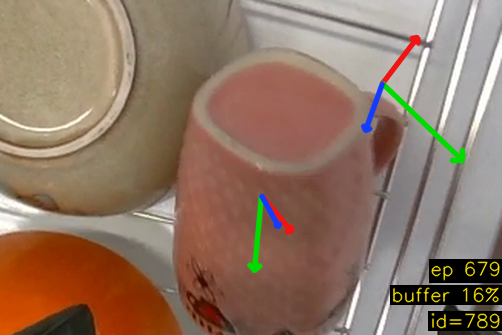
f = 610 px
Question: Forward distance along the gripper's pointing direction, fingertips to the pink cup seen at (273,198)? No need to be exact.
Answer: 30 mm

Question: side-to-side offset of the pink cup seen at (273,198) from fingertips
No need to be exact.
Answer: right by 2 mm

